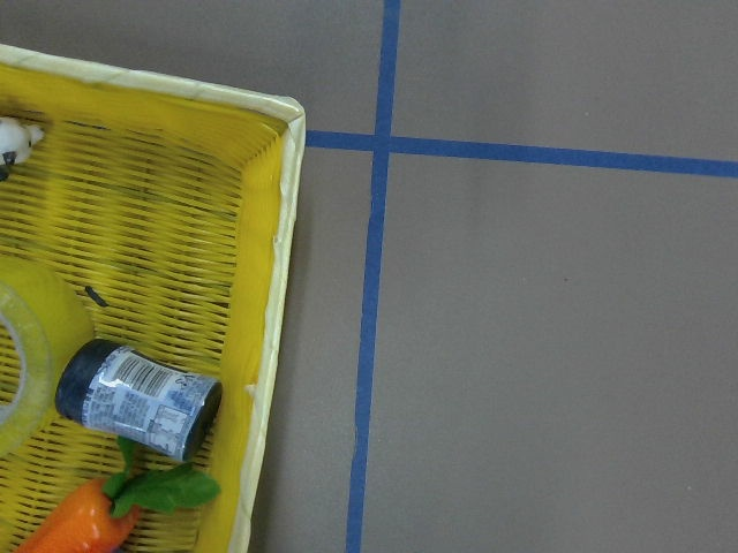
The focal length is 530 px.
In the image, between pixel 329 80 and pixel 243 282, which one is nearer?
pixel 243 282

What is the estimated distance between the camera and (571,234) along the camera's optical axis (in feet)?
1.127

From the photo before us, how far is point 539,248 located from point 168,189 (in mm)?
235

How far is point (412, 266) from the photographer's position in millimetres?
341

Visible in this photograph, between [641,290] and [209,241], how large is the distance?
278 mm

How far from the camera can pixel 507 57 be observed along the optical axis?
332mm

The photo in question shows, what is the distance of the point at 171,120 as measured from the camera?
0.286 meters

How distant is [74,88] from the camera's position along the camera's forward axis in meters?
0.266

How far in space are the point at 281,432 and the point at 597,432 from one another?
20.9 cm

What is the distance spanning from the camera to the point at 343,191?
13.17 inches

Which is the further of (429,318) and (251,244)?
(429,318)

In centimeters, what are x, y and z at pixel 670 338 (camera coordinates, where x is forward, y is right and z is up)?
(35.1, 19.9, -4.2)

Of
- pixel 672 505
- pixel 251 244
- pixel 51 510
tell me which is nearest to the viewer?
pixel 251 244

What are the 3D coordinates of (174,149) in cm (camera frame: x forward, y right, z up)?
(31.7, -11.6, 7.5)

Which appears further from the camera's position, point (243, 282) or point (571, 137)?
point (571, 137)

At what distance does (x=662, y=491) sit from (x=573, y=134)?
247mm

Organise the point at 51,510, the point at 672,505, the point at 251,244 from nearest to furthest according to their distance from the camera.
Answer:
the point at 251,244 → the point at 51,510 → the point at 672,505

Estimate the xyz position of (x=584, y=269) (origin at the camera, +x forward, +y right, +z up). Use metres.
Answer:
(0.346, 0.139, 0.004)

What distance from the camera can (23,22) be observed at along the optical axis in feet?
1.045

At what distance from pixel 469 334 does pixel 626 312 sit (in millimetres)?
104

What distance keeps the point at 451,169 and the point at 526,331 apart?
4.55 inches

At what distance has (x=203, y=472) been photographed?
32.6 cm

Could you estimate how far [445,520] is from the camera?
0.356 metres
